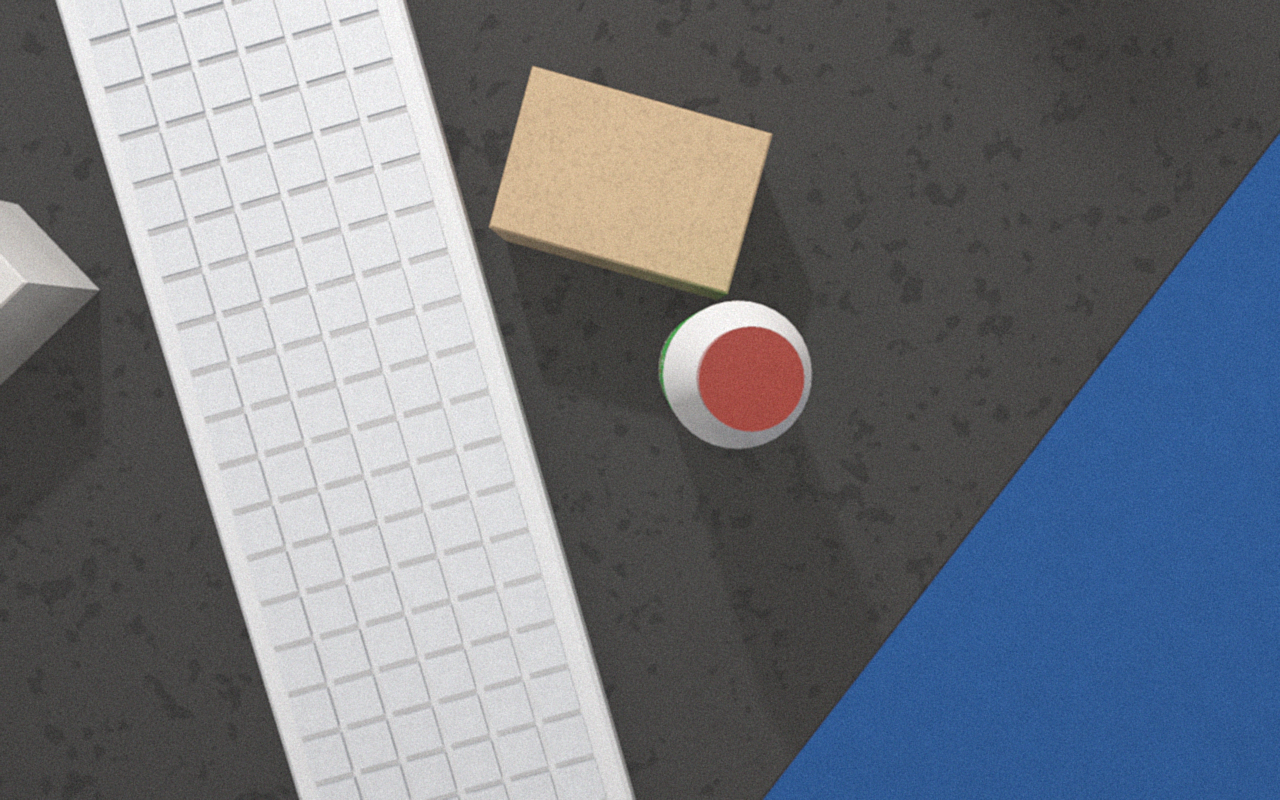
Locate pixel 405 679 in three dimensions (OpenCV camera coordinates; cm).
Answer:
(-9.3, 11.1, 41.1)

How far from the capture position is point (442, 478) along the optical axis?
16.01 inches

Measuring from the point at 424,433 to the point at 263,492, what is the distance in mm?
68

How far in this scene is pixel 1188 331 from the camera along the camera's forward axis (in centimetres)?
133.4

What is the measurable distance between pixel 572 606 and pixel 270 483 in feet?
0.426

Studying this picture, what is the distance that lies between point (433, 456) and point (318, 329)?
67 mm

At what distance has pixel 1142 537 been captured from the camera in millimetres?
1347

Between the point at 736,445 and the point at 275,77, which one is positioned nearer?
the point at 736,445

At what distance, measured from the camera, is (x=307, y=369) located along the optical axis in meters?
0.404

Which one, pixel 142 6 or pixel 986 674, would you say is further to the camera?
pixel 986 674

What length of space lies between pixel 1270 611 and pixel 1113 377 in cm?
37.4

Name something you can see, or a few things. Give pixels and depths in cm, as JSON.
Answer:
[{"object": "bottle", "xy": [736, 374], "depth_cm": 29.2}, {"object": "keyboard", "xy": [348, 397], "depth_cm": 40.5}]

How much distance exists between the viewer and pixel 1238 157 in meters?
0.418

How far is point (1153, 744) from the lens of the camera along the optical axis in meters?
1.361

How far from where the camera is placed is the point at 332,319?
1.324 ft

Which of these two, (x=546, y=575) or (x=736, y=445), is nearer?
(x=736, y=445)

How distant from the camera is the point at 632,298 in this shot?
420 mm

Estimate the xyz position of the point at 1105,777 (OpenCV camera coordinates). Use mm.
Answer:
(616, 499, 1363)
